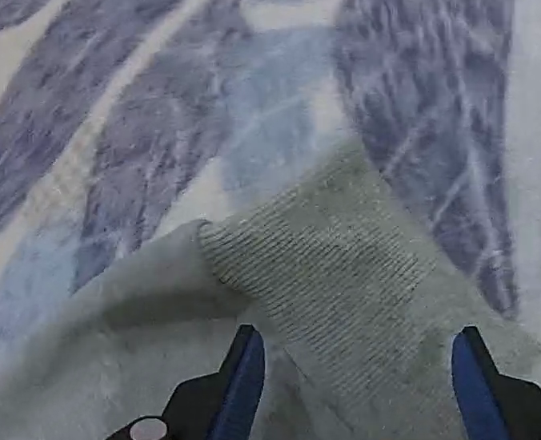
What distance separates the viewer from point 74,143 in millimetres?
215

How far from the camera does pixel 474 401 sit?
9.3cm

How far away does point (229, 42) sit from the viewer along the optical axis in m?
0.20

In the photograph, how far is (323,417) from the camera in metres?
0.15

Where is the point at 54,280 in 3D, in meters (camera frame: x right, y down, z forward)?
(-0.100, 0.027, 0.211)

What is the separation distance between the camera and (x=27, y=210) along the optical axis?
220mm

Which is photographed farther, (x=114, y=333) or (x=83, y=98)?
(x=83, y=98)

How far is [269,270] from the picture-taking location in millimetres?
155

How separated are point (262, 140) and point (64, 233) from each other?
101mm

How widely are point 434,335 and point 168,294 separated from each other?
0.297 ft

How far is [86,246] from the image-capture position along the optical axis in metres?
0.21

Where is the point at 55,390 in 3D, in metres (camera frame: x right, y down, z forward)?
(-0.094, 0.071, 0.188)

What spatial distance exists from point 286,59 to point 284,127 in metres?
0.03

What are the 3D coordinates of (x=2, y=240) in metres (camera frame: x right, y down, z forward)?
(-0.138, 0.010, 0.225)

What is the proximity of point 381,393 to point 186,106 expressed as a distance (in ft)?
0.44

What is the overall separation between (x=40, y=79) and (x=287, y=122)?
0.14 metres

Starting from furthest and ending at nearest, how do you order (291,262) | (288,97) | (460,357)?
(288,97) > (291,262) > (460,357)

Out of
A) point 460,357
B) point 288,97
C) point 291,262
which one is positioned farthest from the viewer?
point 288,97

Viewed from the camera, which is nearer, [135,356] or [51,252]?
[135,356]

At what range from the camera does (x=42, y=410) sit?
0.19 metres

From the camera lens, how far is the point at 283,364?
15.7cm

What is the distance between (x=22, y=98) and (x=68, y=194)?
0.07 meters

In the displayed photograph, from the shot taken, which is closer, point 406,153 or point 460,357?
point 460,357
